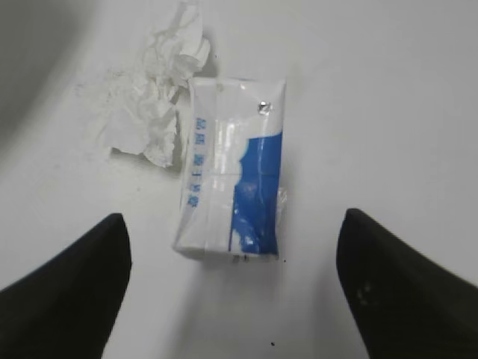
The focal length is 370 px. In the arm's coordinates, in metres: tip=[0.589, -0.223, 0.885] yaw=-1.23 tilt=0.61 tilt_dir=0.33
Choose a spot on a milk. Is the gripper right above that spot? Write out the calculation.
Milk: at (231, 179)
Where the gripper would land: (237, 242)
Gap right in the picture ≈ -0.002 m
Gap up in the picture ≈ 0.020 m
Picture right, in the arm's axes = (cos(yaw), sin(yaw)) = (cos(-1.23), sin(-1.23)) = (0.334, -0.942)
Picture up, in the arm's axes = (-sin(yaw), cos(yaw)) = (0.942, 0.334)
Move = gap right · picture right + gap up · picture up = -0.002 · (0.334, -0.942) + 0.020 · (0.942, 0.334) = (0.018, 0.009) m
New position = tip + move = (0.589, -0.223) + (0.018, 0.009) = (0.607, -0.214) m
Distance to move = √(0.018² + 0.009²) = 0.02012 m
Lined up (within 0.02 m)? 0.02012 ≥ 0.02, so no
